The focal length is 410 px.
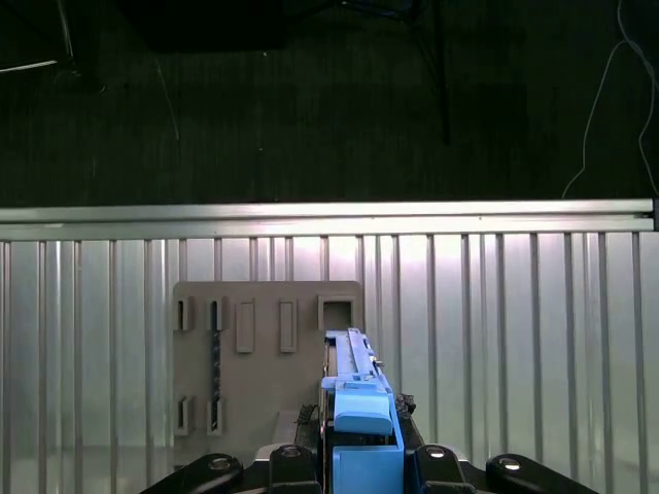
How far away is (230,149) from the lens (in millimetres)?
1254

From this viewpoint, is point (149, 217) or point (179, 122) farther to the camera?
point (179, 122)

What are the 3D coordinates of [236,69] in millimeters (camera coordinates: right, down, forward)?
(-291, -568, 1261)

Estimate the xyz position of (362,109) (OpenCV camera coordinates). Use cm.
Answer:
(10.3, -44.2, 126.5)

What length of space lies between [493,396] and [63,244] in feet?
1.682

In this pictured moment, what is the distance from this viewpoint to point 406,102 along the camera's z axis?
4.166ft

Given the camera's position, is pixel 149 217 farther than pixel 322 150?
No

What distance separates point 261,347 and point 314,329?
6.1cm

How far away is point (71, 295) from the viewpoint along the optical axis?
0.451 m

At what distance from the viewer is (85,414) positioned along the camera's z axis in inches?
17.63

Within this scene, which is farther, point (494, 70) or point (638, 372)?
point (494, 70)

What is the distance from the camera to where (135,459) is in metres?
0.448

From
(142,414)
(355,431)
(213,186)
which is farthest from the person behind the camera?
(213,186)

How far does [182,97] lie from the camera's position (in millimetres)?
1256

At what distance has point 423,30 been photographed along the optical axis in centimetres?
128.1

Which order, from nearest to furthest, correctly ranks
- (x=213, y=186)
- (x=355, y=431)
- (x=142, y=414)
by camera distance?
(x=355, y=431)
(x=142, y=414)
(x=213, y=186)

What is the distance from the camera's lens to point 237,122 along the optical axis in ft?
4.123

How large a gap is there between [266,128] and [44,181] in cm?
70.6

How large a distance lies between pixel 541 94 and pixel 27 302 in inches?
56.25

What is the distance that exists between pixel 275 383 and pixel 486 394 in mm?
236

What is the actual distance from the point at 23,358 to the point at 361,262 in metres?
0.392

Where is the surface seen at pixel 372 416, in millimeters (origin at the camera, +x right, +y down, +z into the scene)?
(12, 48, 119)

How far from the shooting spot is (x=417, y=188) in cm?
126.0
